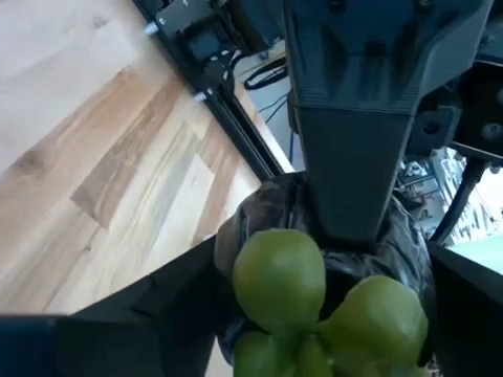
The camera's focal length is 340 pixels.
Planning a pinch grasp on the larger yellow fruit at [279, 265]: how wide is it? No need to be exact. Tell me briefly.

Edge to edge, the larger yellow fruit at [279, 265] spans 2 centimetres.

